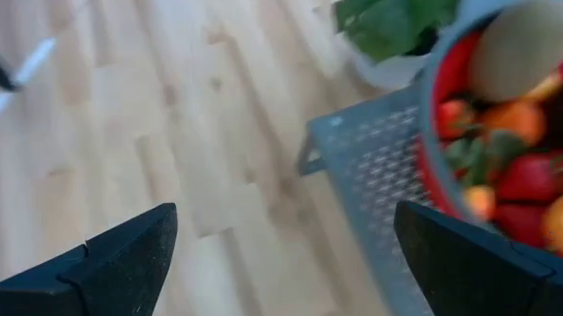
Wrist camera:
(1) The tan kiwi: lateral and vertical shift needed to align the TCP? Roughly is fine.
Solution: Right 16 cm and up 6 cm
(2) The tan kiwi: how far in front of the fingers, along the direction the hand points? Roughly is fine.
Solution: 12 cm
